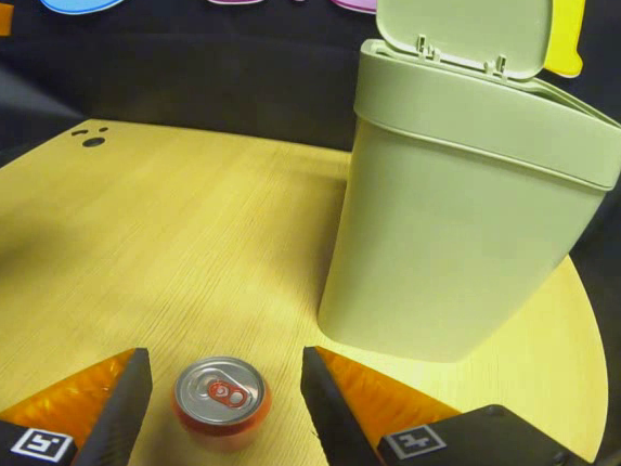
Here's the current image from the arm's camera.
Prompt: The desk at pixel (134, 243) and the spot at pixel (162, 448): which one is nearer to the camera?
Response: the spot at pixel (162, 448)

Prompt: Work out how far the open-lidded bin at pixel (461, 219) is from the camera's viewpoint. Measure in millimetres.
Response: approximately 209 mm

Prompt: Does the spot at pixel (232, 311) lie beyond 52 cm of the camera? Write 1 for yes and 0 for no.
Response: 0

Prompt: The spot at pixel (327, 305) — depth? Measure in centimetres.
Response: approximately 32.0 cm

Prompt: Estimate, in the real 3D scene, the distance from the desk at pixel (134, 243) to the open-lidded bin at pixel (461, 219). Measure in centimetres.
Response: approximately 37.1 cm

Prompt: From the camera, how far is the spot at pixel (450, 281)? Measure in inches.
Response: approximately 9.6 in

